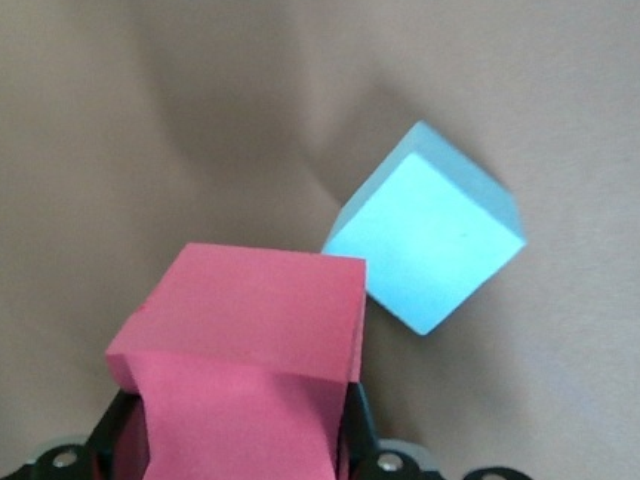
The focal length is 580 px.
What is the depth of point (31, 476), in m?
0.11
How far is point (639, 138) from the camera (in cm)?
25.5
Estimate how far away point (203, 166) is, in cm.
31.2
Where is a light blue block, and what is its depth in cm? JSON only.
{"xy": [433, 227], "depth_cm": 23.0}
